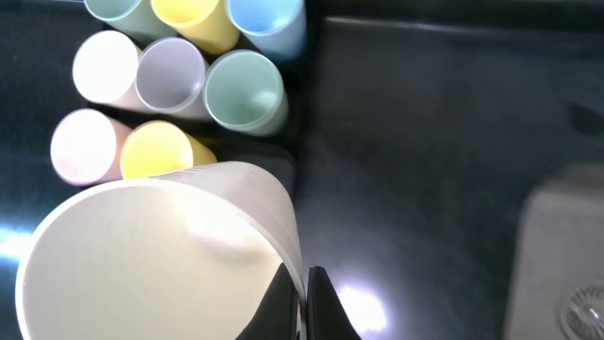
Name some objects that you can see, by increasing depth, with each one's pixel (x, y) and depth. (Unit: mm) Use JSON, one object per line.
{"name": "blue cup", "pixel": [277, 27], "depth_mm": 280}
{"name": "yellow cup", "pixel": [156, 147], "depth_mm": 298}
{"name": "yellow cup", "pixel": [206, 24], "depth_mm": 299}
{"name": "pink cup", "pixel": [87, 144], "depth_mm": 309}
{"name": "green cup", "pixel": [243, 91], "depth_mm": 326}

